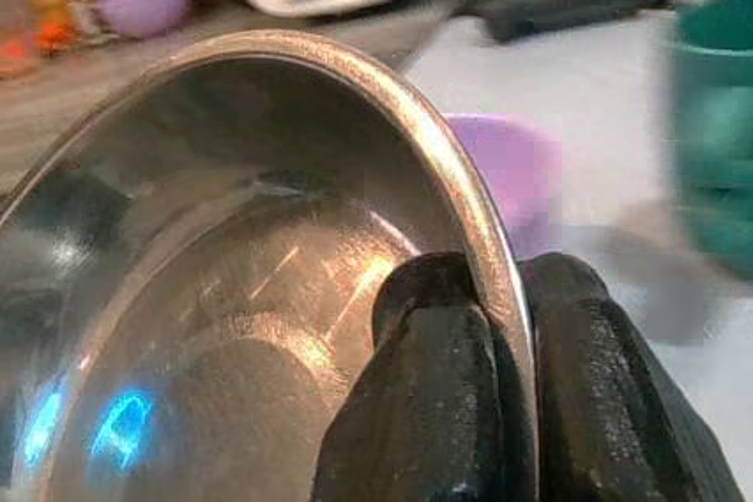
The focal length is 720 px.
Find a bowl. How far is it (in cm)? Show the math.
Pixel: (144, 11)
Endpoints: (105, 20), (187, 0)
Size in the image = sqrt((187 - 105)^2 + (20 - 0)^2) = 84 px
True size: about 11.9 cm
Depth = focal length * true size / size in the image = 720 * 11.9 / 84 = 102.0 cm
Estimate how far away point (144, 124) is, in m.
0.150
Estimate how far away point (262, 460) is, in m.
0.140
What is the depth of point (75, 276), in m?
0.175
